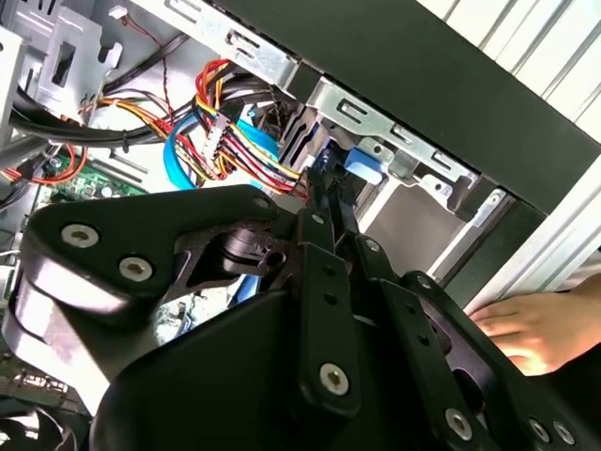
<question>Tell me the width of the blue rail @ [365, 163] in the real world.</question>
<answer>~1.1 cm.</answer>
<question>Need depth of the blue rail @ [365, 163] from the camera.</question>
<answer>~16.1 cm.</answer>
<question>The length of the blue rail @ [365, 163] is what?</question>
<answer>~1.8 cm.</answer>
